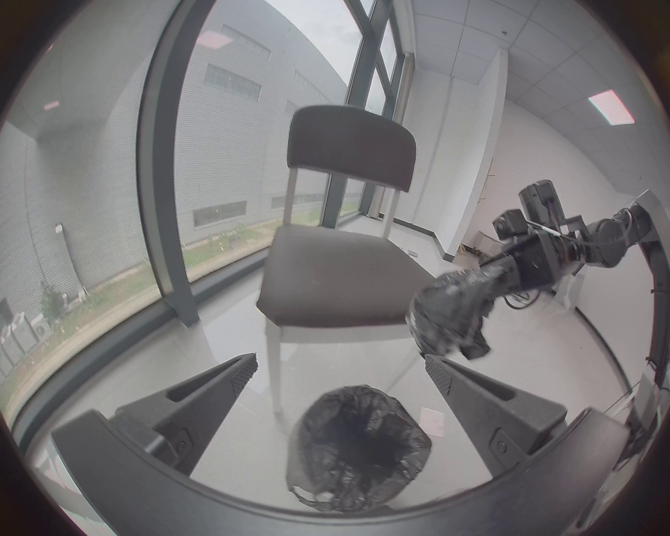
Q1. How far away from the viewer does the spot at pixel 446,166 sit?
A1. approximately 243.4 cm

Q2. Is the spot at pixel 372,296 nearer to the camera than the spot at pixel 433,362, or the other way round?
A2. the spot at pixel 433,362

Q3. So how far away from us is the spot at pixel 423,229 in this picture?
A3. approximately 299.3 cm

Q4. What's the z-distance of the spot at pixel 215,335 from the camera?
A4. approximately 59.5 cm

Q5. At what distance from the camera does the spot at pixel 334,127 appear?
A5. approximately 40.5 cm

